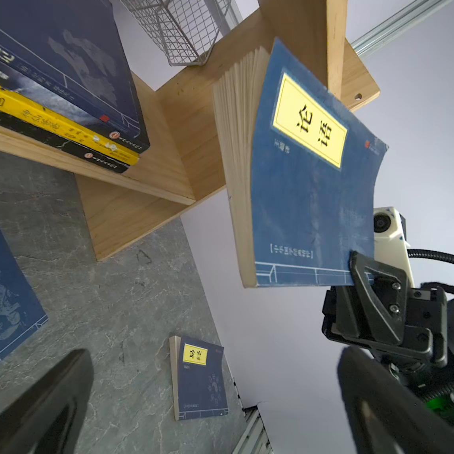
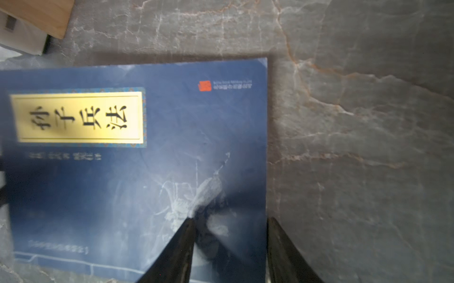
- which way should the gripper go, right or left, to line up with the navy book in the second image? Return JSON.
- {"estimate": "left"}
